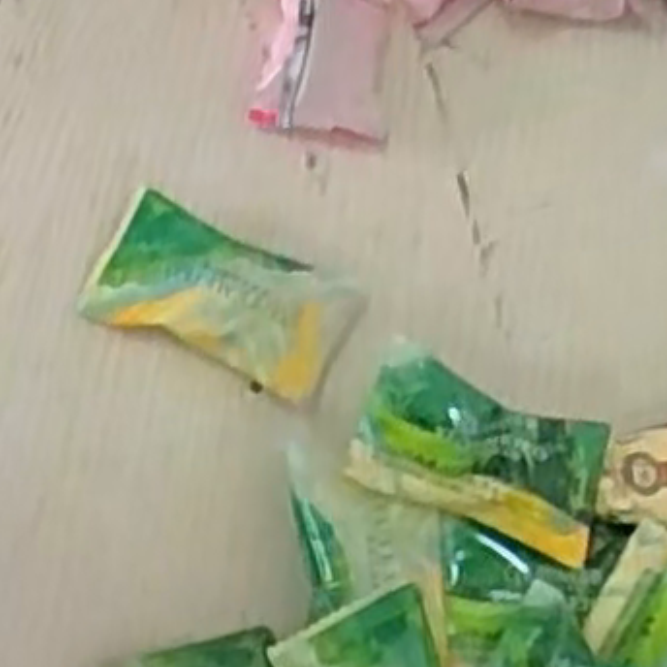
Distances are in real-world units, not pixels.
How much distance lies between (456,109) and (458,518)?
5.48 inches

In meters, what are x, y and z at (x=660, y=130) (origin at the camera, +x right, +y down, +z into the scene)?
(0.103, -0.064, 0.434)

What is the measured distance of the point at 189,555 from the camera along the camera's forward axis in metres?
0.35

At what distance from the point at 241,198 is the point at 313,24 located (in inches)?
2.28

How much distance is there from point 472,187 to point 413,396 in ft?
0.29

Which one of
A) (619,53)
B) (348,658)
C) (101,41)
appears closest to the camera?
(348,658)

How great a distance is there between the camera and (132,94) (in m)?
0.40

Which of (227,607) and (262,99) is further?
(262,99)

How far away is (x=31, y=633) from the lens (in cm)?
32.8

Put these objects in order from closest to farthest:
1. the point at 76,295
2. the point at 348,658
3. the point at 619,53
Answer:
the point at 348,658, the point at 76,295, the point at 619,53

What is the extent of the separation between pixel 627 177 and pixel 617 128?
18mm

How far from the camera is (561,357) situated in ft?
1.30

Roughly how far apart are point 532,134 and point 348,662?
7.17 inches

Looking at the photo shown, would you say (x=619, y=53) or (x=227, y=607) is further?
(x=619, y=53)

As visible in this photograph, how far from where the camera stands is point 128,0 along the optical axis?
413mm

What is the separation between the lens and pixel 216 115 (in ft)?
1.30

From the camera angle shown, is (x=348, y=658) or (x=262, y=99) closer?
(x=348, y=658)

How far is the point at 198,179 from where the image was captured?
0.39m

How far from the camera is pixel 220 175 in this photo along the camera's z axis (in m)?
0.39

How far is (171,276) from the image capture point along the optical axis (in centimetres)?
36.0

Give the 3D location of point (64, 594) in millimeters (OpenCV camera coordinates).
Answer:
(-65, 63, 335)

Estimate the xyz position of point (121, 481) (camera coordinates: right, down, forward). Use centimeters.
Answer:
(-5.4, 3.8, 35.1)

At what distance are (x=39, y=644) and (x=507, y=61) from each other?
0.759ft
